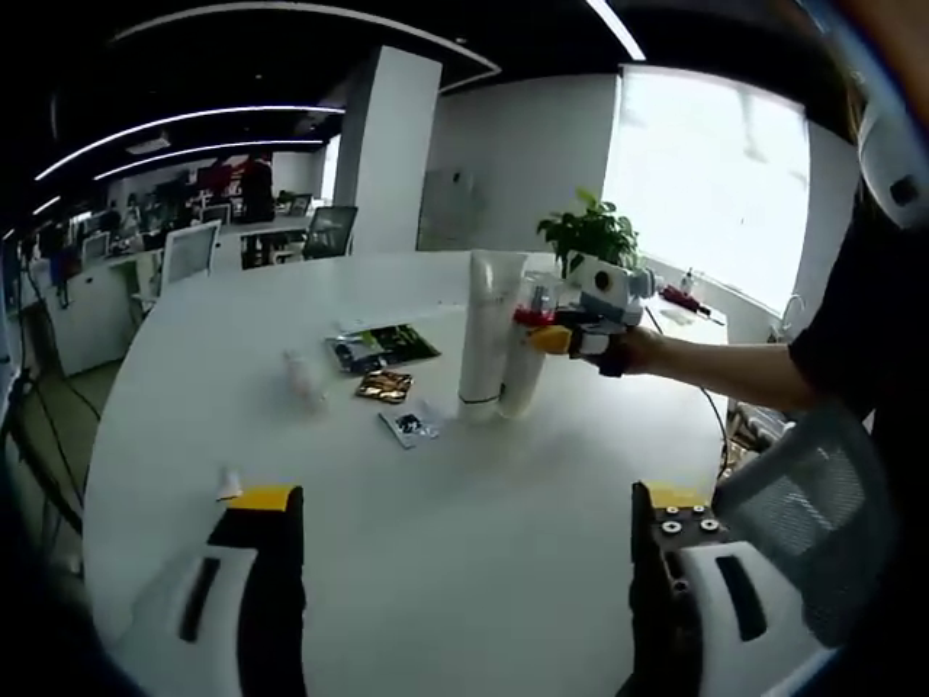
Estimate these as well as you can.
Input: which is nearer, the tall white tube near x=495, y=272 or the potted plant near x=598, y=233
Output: The tall white tube
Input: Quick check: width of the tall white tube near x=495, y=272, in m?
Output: 0.041 m
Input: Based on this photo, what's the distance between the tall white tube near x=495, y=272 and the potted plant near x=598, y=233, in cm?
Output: 84.8 cm
